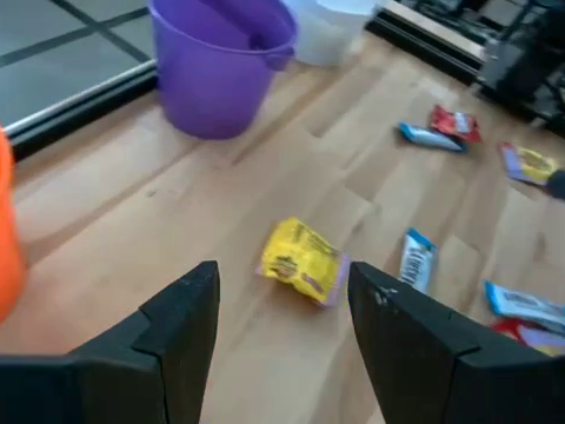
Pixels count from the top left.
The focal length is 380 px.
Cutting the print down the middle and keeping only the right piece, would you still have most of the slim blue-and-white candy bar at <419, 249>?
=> yes
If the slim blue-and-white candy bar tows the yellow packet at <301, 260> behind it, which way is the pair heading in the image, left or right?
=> right
